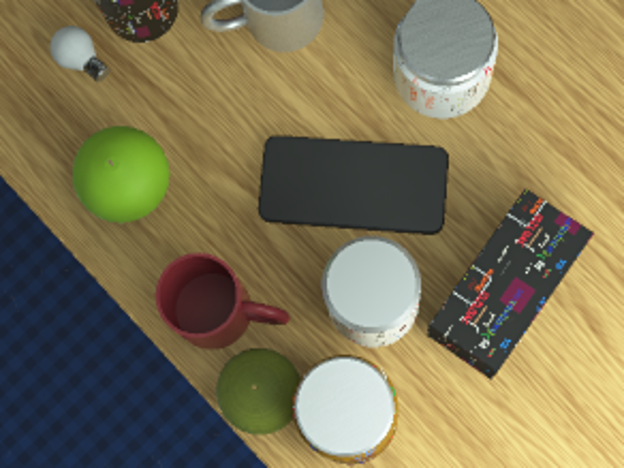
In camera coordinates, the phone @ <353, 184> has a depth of 116.0 cm.
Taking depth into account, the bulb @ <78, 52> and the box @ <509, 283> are 41.1 cm apart.
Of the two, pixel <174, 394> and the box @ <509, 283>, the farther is pixel <174, 394>.
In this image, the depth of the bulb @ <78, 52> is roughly 117.0 cm.
